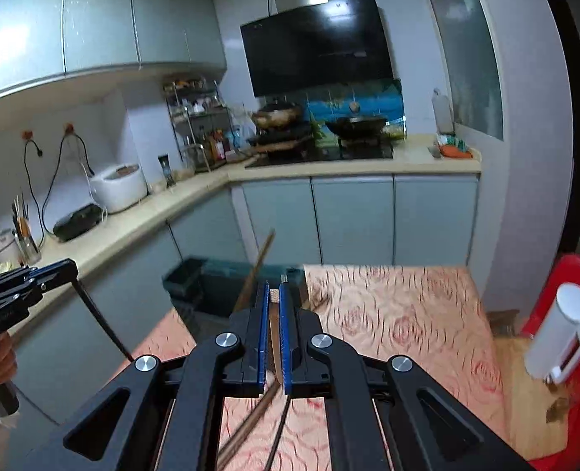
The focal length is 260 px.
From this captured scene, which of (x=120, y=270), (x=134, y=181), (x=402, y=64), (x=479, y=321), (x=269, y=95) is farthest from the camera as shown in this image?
(x=269, y=95)

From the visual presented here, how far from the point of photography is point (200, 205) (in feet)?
3.65

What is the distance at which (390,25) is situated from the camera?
102.4cm

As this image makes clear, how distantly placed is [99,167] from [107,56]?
0.67 meters

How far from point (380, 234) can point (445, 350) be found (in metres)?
0.83

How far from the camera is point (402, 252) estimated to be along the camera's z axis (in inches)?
44.35

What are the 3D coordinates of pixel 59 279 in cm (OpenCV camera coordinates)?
(-20.3, 4.1, 15.6)

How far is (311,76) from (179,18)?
901mm

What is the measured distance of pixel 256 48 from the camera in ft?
4.12

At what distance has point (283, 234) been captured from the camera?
132.7cm

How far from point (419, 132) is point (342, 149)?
0.53 m

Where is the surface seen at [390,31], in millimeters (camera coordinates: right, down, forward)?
(605, -1167, 1047)

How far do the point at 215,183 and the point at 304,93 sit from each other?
32.35 inches

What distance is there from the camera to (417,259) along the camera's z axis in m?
1.11

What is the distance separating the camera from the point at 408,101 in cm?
123.9

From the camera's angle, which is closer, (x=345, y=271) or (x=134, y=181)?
(x=345, y=271)

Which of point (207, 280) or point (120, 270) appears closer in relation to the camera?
point (207, 280)

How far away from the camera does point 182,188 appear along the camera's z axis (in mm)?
1171

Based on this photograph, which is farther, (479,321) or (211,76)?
(211,76)

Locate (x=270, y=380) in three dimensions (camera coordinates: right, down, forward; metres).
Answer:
(-0.027, 0.225, 0.352)

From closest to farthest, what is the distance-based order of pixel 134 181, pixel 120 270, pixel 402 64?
pixel 120 270 → pixel 134 181 → pixel 402 64

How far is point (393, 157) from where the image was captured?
3.397ft

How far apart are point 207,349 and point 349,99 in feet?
5.23
